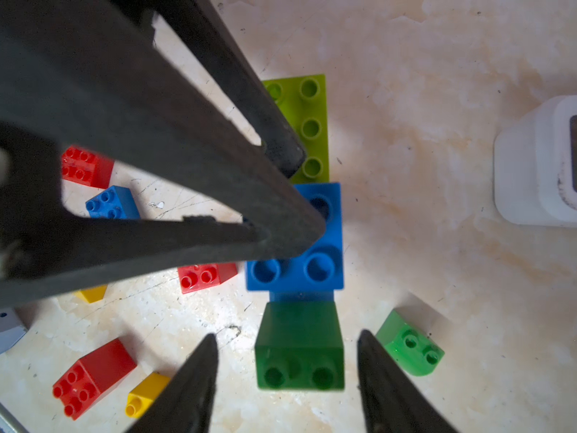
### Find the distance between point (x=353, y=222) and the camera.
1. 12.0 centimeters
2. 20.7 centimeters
2

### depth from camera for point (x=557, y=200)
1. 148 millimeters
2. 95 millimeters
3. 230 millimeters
1

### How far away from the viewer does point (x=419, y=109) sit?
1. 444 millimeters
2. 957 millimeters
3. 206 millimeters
3

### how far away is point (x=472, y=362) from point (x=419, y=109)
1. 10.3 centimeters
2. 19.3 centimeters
2

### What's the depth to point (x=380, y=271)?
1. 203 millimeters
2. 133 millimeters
1

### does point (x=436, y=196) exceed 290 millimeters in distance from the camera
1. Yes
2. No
2

